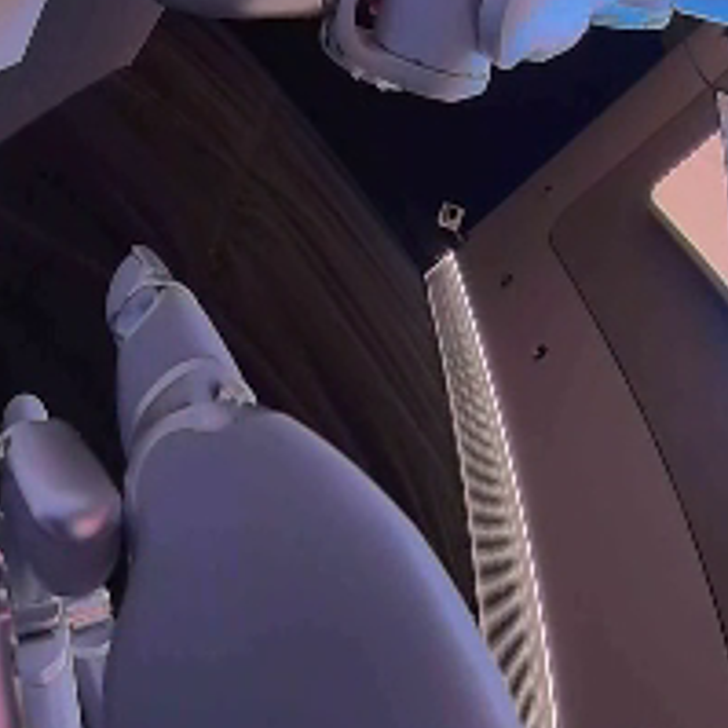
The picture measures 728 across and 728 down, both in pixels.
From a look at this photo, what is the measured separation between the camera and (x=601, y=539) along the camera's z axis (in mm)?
1628

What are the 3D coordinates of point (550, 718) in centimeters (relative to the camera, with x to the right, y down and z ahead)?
(64.6, 81.6, 138.6)

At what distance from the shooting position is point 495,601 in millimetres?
1706

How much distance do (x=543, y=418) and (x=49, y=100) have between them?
1.960m

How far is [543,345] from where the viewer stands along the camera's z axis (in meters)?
2.251

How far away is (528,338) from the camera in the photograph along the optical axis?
2338mm

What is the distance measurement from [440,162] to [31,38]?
8.658ft

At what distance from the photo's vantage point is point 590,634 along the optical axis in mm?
1472

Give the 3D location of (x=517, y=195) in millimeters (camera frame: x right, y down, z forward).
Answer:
(920, -781, 2930)

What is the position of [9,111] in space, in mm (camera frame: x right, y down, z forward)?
(-316, -217, 377)

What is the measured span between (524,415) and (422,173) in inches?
48.28

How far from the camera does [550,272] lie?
8.058ft

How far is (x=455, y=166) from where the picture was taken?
9.251ft

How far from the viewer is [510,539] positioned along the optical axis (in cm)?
182.1

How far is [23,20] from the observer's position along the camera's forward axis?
0.283 meters
